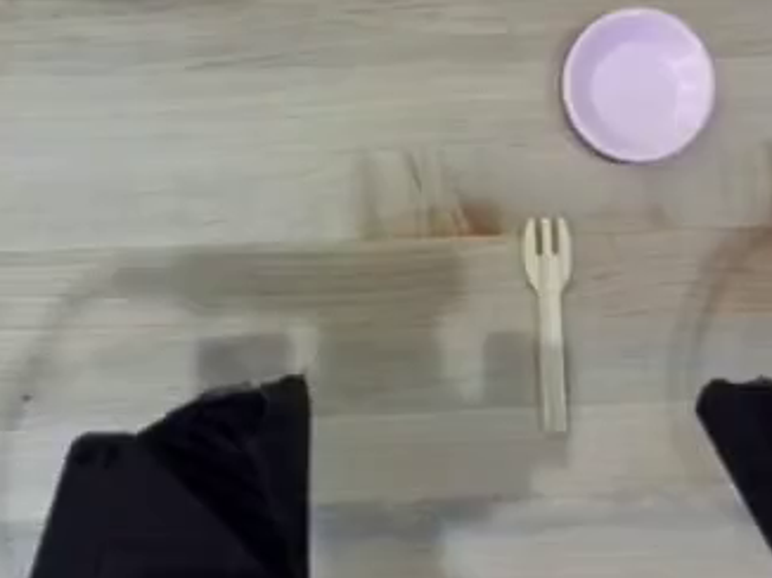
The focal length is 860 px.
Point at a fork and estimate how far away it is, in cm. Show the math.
Position in the image: (550, 313)
Endpoints: (545, 219), (545, 432)
Span in pixels = 432 − 219 = 213 px
True span ≈ 11.2 cm
Distance = focal length × true span / span in pixels = 860 × 11.2 / 213 = 45.2 cm
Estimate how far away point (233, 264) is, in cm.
44.6
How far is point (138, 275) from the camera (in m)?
0.444
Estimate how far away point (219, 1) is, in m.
0.445
